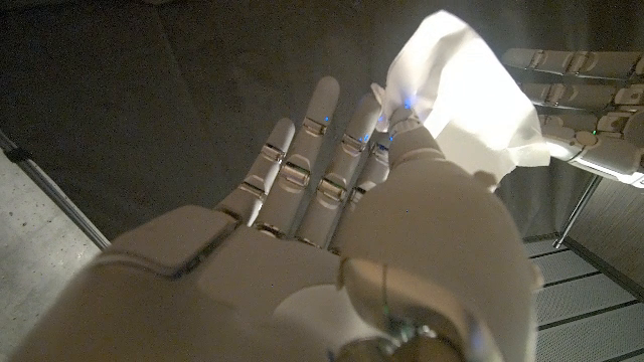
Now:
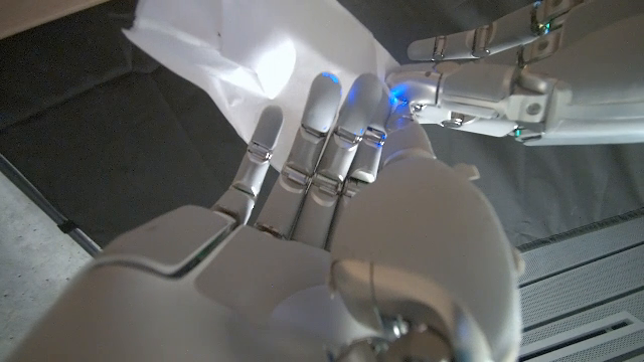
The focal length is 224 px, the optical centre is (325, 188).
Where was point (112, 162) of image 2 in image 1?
[89, 94]
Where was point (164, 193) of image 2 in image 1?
[149, 142]
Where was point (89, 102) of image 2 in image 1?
[68, 16]
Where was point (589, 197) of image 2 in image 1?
[522, 218]
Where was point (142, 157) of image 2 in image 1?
[129, 97]
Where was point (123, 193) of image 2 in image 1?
[98, 132]
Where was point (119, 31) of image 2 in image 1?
out of view
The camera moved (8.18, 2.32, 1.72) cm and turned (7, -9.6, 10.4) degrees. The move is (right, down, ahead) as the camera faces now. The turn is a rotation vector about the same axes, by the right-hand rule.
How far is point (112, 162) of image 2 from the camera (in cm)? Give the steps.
In image 1: (89, 94)
Lens distortion: small, but non-square pixels can throw off triangulation
Estimated depth ≈ 50.1 cm
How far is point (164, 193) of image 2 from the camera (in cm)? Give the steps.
In image 1: (149, 142)
Lens distortion: small
With the camera's turn undone = (149, 142) rotated by (-7, 9.6, -10.4) degrees = (202, 199)
Disparity in x = 202 - 164 = 38 px
Pixels from centre = 202 - 325 = -123 px
Depth = (focal length · move right - pixels from centre · move ahead) / disparity = (224 · 8.18 - (-123) · 1.72) / 38 = (1832.32 - (-211.56)) / 38 = 2043.88 / 38 = 53.8 cm
